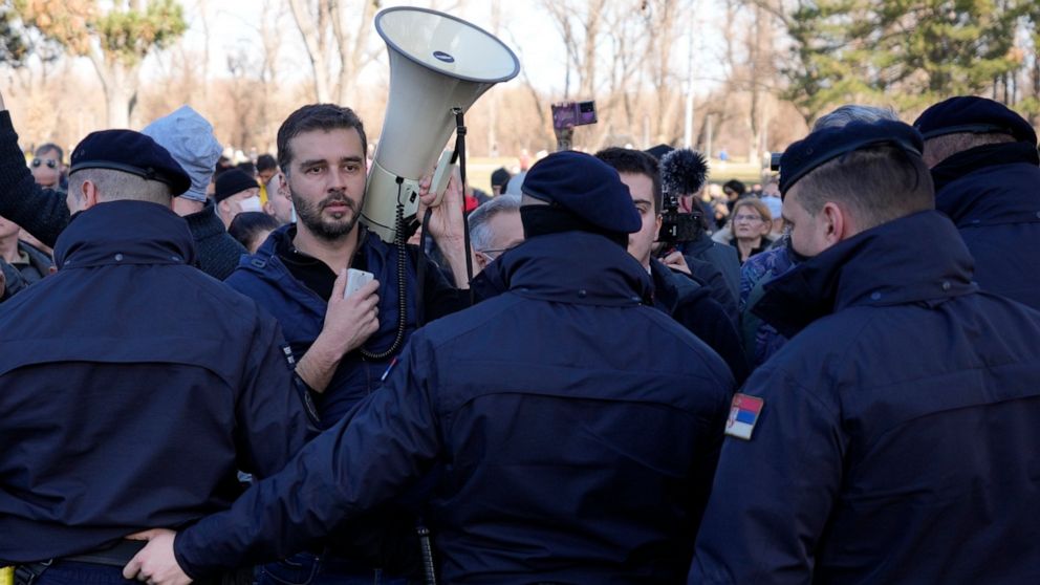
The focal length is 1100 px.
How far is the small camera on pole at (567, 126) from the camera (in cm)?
474.2
